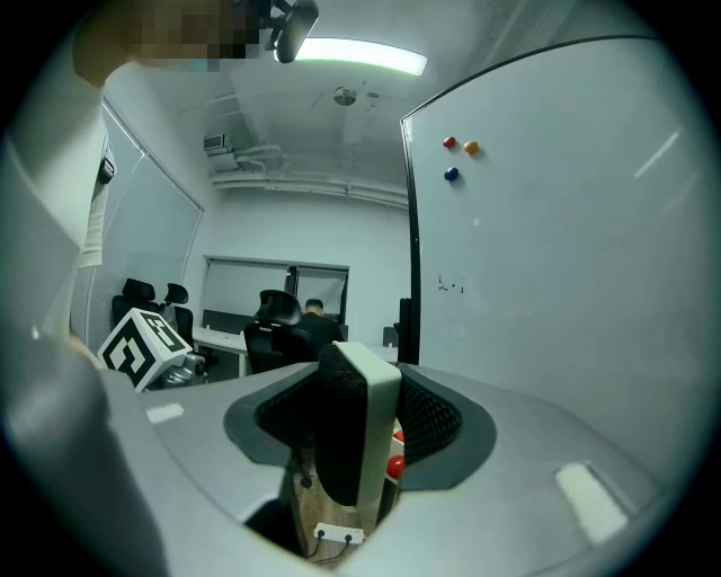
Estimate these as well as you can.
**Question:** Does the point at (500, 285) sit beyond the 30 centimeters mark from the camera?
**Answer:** No

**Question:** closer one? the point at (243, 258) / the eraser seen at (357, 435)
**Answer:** the eraser seen at (357, 435)

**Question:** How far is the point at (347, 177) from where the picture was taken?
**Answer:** Roughly 212.1 centimeters from the viewpoint.

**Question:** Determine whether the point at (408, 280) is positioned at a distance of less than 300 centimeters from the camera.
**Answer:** Yes

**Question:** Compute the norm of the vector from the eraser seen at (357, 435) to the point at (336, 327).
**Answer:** About 141.2 centimeters, straight-line.

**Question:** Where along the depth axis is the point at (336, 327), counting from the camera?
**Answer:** 144.2 centimeters, roughly.

